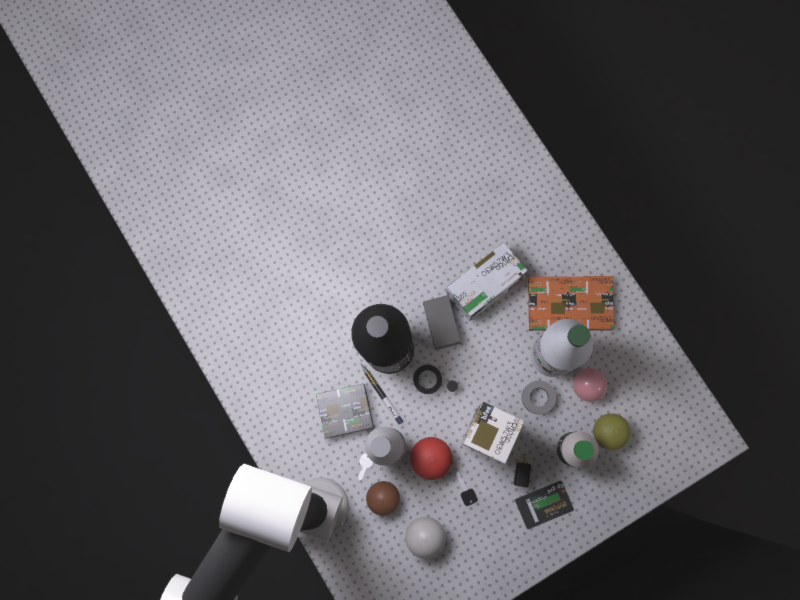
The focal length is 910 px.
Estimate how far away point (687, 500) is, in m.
2.294
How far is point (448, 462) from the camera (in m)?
1.496
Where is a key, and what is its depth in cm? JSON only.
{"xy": [467, 493], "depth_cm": 153.6}
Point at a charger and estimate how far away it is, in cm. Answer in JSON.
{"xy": [522, 472], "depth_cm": 150.6}
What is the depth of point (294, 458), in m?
1.560
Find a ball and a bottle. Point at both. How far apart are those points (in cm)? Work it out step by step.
Ball: at (425, 537), depth: about 146.6 cm
Bottle: at (562, 348), depth: about 133.9 cm
Offset in the image plane: about 36.8 cm
Depth offset = 146.6 - 133.9 = 12.7 cm
Distance = sqrt(offset in the image plane^2 + depth offset^2) = sqrt(36.8^2 + 12.7^2) = 38.9 cm
